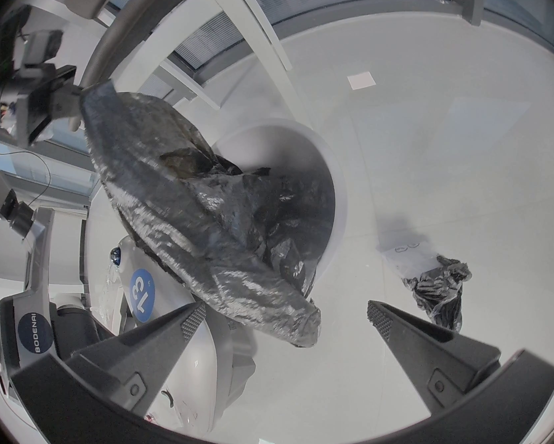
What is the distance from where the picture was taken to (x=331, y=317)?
0.344m

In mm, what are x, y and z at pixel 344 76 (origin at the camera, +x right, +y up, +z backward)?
(203, 446, -407)

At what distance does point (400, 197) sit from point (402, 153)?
10.8 cm

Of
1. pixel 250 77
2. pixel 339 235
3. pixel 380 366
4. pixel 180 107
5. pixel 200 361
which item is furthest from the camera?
pixel 180 107

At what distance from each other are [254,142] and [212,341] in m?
0.296

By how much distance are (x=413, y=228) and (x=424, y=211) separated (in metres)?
0.044

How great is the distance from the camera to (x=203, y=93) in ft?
1.780

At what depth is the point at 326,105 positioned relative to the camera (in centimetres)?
42.1

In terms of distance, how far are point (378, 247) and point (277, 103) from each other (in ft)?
1.718

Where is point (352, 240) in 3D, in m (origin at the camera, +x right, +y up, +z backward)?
(0.163, -0.041, -0.352)

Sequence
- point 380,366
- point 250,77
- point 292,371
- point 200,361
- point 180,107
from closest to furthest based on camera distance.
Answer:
point 200,361, point 380,366, point 292,371, point 250,77, point 180,107

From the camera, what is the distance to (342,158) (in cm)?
38.5

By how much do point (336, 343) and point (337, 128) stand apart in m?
0.524

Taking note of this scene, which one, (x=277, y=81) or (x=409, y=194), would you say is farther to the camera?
(x=409, y=194)

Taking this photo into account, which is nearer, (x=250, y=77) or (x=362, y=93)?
(x=362, y=93)

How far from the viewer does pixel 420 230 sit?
28.8cm

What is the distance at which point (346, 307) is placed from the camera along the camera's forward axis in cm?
33.4

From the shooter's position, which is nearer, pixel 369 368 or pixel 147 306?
pixel 147 306

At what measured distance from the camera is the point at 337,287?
0.350 m

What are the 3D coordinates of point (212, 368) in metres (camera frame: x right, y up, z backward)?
(-0.104, -0.228, -0.211)

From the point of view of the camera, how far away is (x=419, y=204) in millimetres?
294

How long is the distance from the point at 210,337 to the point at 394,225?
0.397 m

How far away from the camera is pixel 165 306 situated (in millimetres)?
235
